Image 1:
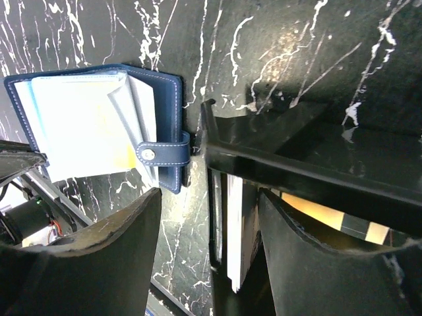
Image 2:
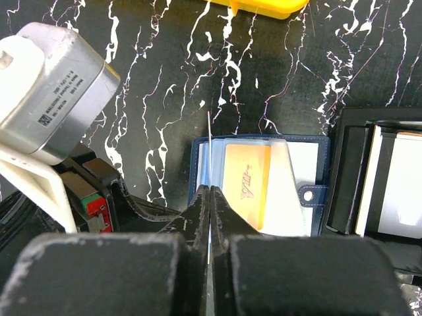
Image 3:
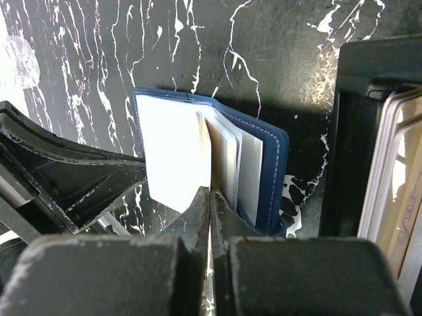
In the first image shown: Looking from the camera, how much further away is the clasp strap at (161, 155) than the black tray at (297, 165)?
approximately 0.11 metres
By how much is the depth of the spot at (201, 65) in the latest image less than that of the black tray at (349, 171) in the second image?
0.04 metres
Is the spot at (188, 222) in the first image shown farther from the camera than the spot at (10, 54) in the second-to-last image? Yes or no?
yes
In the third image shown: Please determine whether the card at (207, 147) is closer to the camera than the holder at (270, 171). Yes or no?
no
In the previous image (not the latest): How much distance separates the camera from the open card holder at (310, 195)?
approximately 0.24 metres
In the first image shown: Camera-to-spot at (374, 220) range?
approximately 0.08 metres
